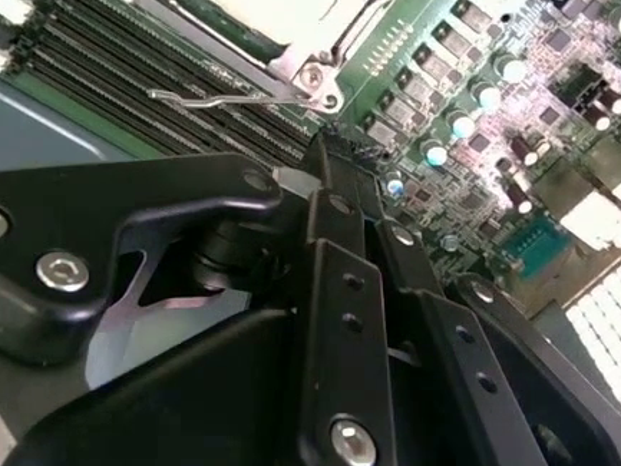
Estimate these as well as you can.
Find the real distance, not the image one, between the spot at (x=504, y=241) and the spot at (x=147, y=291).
18.6 centimeters
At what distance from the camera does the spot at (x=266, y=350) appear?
8.0 centimeters
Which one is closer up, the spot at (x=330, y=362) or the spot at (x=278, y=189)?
the spot at (x=330, y=362)
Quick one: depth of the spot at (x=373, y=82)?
20.9 centimeters
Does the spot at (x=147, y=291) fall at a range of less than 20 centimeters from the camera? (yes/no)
yes
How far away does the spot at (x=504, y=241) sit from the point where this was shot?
25.0 centimeters
